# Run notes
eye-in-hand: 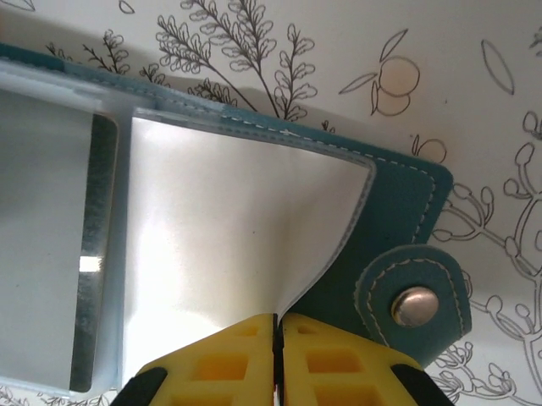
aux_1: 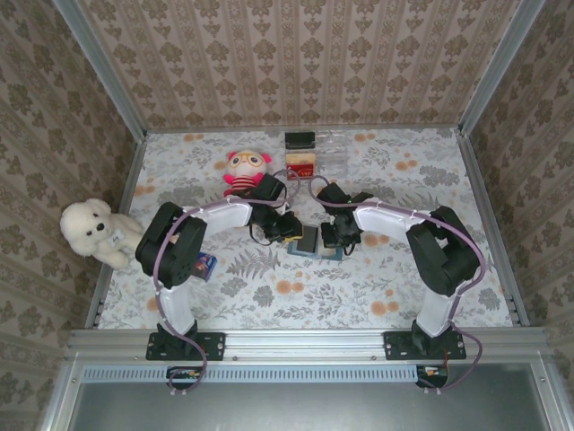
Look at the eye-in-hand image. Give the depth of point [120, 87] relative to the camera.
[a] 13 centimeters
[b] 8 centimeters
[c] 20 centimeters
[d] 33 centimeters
b
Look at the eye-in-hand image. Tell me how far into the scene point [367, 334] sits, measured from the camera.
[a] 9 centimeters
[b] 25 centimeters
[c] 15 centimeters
a
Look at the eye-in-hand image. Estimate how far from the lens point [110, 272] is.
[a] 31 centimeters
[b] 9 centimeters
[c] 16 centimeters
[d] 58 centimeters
b
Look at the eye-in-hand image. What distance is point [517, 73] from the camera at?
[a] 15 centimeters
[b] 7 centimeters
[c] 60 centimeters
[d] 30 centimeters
b
